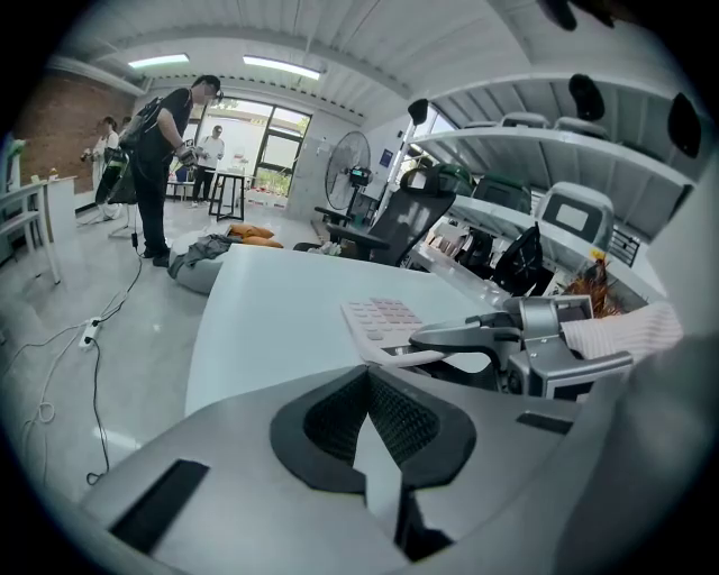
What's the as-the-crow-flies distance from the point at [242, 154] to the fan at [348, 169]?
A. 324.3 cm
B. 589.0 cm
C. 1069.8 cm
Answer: A
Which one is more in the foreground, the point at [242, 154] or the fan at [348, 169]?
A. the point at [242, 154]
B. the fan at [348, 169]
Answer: B
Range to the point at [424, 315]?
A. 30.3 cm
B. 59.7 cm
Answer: A
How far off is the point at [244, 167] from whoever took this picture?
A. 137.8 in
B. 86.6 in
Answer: B
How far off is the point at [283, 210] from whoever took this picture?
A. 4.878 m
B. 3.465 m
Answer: B
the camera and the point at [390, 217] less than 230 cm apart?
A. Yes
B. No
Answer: A
